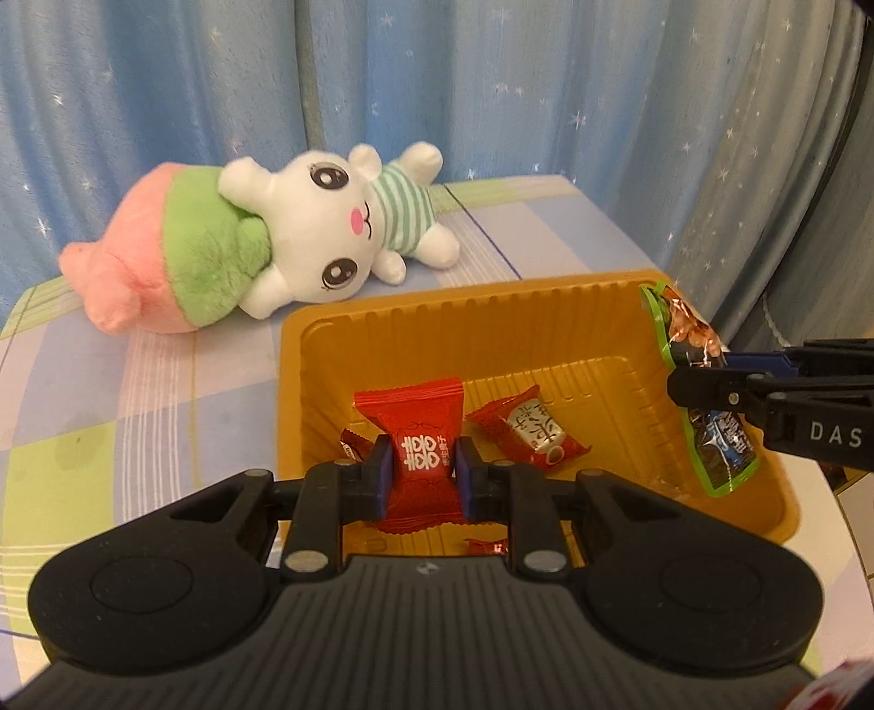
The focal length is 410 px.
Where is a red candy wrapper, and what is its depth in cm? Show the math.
Position in the image: (420, 431)
Edges: (407, 386), (428, 528)
Size in the image = √((428 − 407)² + (528 − 386)²) = 144 px
Physical size ≈ 5.7 cm
Distance = focal length × physical size ÷ size in the image = 410 × 5.7 ÷ 144 = 16.2 cm
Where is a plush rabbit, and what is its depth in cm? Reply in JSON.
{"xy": [339, 230], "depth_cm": 28.7}
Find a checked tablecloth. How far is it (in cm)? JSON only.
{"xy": [110, 394], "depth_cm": 27.0}
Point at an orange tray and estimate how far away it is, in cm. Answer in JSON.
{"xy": [546, 327], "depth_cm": 27.2}
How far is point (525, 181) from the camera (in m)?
0.492
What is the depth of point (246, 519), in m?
0.072
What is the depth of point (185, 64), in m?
0.356
